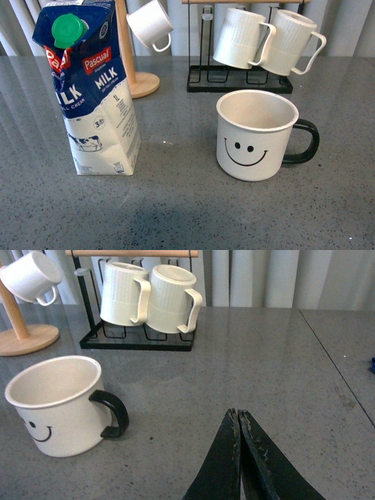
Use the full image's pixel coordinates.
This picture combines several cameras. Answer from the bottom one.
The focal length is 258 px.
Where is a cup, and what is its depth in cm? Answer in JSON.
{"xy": [57, 406], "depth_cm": 25.2}
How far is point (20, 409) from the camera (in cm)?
25.1
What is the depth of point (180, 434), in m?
0.330
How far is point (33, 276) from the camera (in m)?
0.463
